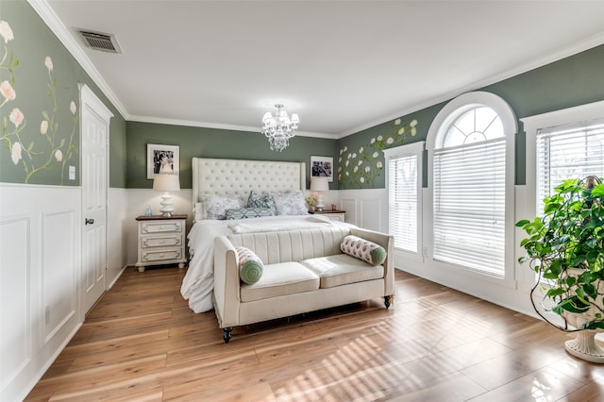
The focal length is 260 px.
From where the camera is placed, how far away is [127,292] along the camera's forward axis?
10.5ft

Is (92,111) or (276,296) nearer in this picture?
(276,296)

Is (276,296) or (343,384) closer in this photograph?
(343,384)

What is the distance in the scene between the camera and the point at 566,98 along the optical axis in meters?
2.37

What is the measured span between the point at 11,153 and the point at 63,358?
4.83 feet

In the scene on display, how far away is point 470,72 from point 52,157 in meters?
3.83

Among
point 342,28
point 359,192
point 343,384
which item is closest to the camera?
point 343,384

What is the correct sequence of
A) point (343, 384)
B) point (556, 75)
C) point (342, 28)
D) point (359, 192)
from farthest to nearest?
point (359, 192) > point (556, 75) > point (342, 28) > point (343, 384)

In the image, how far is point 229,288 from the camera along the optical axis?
2129mm

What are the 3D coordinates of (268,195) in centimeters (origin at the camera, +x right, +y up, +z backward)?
(-62, 10, -487)

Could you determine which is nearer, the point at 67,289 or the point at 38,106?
the point at 38,106

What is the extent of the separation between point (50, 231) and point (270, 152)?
384 centimetres

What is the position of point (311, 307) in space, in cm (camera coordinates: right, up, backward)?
(9, -99, -246)

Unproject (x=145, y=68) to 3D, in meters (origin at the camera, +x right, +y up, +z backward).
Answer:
(-1.59, 1.35, -2.69)

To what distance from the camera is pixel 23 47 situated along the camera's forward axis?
1601 millimetres

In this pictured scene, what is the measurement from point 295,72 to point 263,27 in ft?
2.57

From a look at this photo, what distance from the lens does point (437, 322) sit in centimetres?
247

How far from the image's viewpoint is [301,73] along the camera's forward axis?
2.80m

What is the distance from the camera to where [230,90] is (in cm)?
325

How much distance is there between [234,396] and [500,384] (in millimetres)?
1652

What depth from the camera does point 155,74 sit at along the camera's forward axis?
9.26 feet

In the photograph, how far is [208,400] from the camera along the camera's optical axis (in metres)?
1.53

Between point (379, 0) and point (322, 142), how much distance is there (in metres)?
4.10
